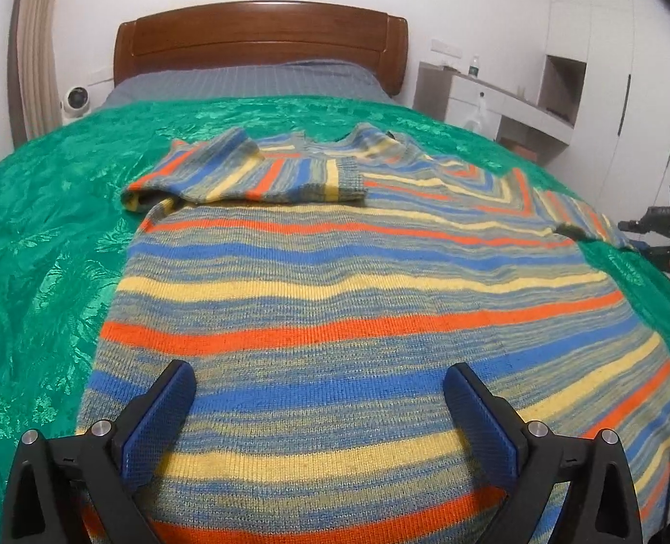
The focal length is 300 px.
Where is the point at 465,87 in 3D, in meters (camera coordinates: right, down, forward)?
(0.755, -1.046, 1.336)

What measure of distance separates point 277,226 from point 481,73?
238.3 centimetres

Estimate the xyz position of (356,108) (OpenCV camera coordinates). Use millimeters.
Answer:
(62, -449, 726)

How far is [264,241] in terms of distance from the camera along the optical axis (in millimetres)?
168

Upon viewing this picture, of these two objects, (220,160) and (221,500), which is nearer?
(221,500)

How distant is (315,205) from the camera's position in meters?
0.210

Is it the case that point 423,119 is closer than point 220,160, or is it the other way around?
point 220,160

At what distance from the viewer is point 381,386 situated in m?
0.106

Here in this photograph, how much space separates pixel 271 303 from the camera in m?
0.132

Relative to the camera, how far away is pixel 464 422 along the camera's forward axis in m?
0.087

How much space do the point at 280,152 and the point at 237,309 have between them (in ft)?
0.762

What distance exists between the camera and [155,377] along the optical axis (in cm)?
9.5

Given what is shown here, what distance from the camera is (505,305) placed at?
15.3cm

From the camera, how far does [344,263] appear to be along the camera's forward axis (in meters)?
0.162

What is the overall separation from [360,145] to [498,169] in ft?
0.852

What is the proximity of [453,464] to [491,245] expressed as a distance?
17.1 centimetres

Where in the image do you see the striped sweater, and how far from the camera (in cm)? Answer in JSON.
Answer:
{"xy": [347, 307], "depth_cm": 13.6}

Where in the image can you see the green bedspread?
[33,249]

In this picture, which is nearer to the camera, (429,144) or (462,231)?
(462,231)

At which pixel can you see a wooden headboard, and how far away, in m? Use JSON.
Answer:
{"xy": [260, 36], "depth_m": 1.257}
